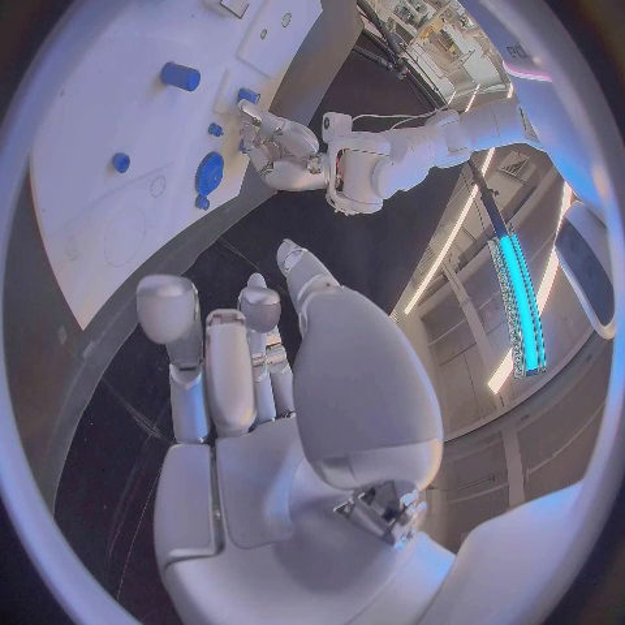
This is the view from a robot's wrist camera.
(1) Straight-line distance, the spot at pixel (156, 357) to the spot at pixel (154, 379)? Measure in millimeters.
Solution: about 75 millimeters
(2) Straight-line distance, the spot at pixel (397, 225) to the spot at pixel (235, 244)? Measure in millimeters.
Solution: about 1015 millimeters
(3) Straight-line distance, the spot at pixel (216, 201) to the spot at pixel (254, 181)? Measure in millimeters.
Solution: about 181 millimeters
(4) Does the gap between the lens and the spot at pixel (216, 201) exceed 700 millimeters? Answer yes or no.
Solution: no
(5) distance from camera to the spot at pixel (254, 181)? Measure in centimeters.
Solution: about 44 centimeters
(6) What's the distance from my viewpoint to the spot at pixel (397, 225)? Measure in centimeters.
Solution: about 103 centimeters
